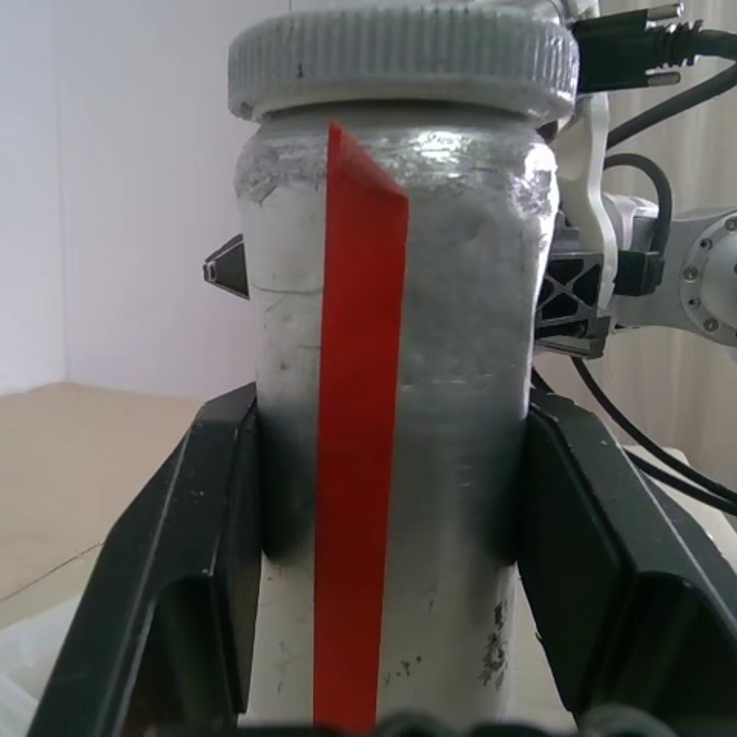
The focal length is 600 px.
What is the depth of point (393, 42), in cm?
6.5
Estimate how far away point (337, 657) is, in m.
0.079
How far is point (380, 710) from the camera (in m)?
0.085
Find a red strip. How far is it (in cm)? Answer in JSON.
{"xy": [367, 203], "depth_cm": 6.6}
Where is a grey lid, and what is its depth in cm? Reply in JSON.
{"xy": [479, 54], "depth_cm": 6.5}
